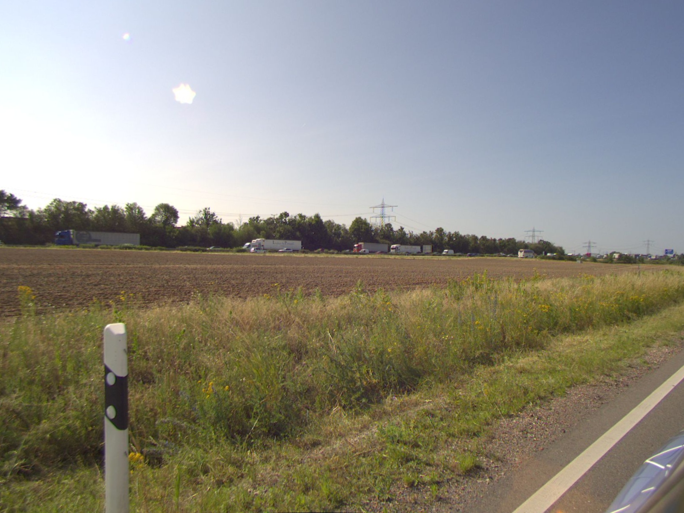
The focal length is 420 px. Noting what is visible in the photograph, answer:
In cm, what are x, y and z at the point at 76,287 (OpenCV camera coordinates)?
(-706, 79, 1092)

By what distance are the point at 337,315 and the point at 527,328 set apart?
13.6 feet

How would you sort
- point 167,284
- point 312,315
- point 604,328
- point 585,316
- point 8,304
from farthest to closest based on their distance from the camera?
point 167,284, point 585,316, point 604,328, point 8,304, point 312,315

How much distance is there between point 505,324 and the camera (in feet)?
25.5

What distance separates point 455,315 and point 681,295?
16359 millimetres

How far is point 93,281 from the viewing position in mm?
12359

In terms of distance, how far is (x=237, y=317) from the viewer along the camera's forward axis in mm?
6333

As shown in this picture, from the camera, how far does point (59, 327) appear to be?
475 centimetres

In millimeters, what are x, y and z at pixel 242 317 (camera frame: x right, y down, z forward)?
(-1537, 899, 6449)

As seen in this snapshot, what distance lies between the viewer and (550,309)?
9396mm

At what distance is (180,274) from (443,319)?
39.2 feet

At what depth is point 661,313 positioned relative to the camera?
12.9 m

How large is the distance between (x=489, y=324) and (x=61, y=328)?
6.65m

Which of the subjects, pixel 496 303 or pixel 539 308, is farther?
pixel 539 308

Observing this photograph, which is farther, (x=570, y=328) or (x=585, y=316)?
(x=585, y=316)

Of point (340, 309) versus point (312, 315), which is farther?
point (340, 309)

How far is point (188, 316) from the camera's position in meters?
5.88

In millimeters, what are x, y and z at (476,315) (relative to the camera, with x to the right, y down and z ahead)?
(2507, 1059, 8122)

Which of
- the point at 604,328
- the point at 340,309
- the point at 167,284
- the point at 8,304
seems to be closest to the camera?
the point at 340,309

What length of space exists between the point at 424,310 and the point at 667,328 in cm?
559

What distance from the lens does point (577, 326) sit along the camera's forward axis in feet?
31.1

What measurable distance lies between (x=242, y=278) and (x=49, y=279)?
6.03 m

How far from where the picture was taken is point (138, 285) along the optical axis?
1180 cm
